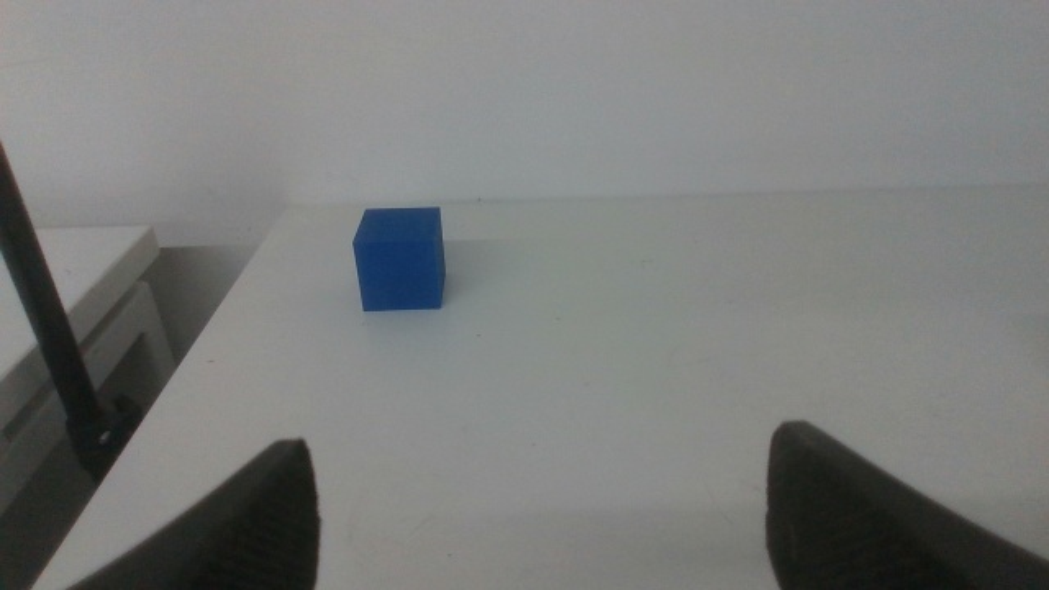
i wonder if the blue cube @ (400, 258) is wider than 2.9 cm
Yes
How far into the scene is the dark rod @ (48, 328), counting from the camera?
Around 44.4 cm
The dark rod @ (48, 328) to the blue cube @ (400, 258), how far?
Around 21.1 cm
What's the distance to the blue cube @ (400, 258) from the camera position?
Around 47.2 cm
